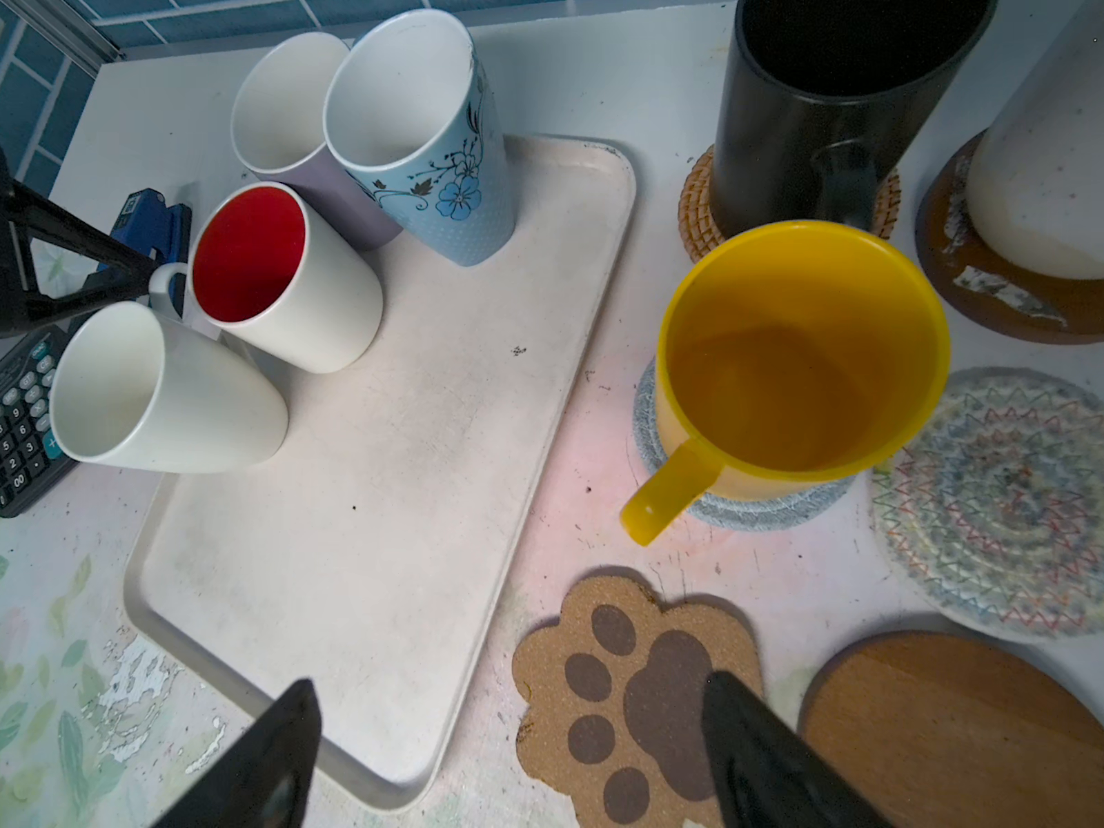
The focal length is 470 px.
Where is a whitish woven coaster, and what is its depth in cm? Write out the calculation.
Location: (1014, 502)
Opposite edges: (1011, 369), (1011, 639)
Span in the image = 639 - 369 = 270 px
Actual span: about 11.0 cm
Distance = focal length * actual span / span in the image = 470 * 11.0 / 270 = 19.1 cm
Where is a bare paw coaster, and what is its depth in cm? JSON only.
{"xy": [635, 702], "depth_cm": 23.0}
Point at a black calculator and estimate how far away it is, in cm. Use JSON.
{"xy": [9, 423], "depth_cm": 39.9}
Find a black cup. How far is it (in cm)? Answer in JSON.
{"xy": [837, 107], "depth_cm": 16.2}
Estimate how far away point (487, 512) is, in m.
0.274
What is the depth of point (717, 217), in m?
0.259
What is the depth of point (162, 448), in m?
0.247
